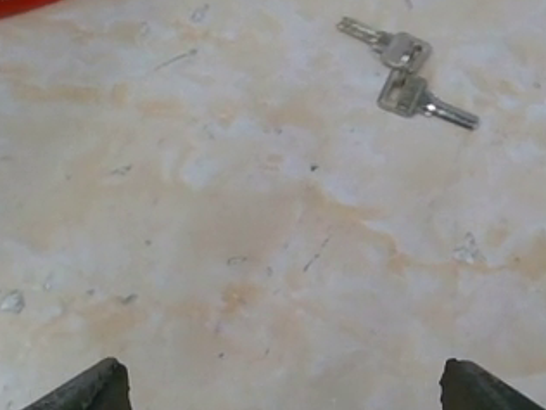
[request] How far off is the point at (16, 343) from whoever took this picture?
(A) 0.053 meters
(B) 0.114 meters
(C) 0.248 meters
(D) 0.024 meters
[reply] C
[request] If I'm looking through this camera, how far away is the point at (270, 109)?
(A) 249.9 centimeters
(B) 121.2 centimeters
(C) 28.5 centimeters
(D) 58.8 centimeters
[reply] C
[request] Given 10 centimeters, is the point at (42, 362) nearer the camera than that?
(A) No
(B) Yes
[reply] A
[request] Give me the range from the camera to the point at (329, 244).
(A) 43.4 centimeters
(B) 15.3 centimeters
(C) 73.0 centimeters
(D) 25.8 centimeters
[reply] D
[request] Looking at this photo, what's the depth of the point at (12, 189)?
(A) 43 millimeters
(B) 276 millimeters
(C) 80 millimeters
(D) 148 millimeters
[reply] B
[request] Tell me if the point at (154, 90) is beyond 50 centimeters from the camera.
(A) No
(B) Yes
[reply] A
